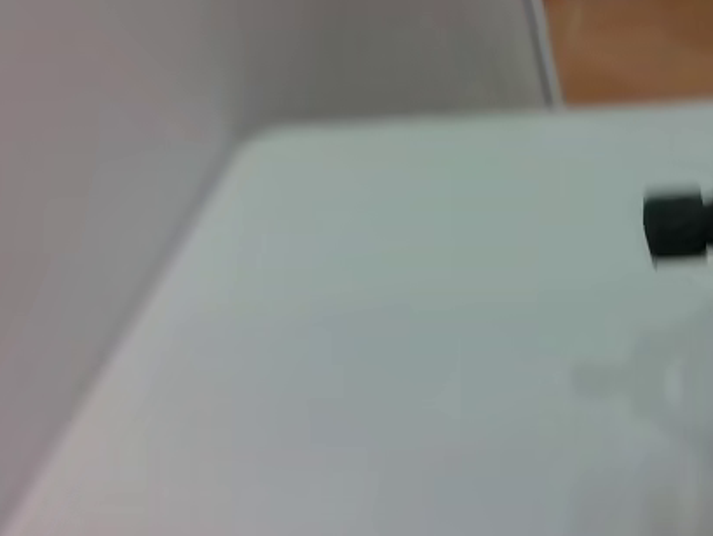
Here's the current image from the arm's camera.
The depth of the surface at <680, 376> is 47 centimeters.
From the surface at <487, 313> to the surface at <638, 491> it is 14 centimeters.
Looking through the camera, the surface at <518, 56> is about 123 centimeters away.
Between the surface at <638, 491> and the surface at <335, 367>, the object deeper in the scene is the surface at <335, 367>.
The distance from the camera to the surface at <46, 465> comes out to 49 centimeters.
Relative to the camera, the surface at <285, 105> sits at a depth of 71 centimeters.
The depth of the surface at <487, 313> is 55 centimeters.
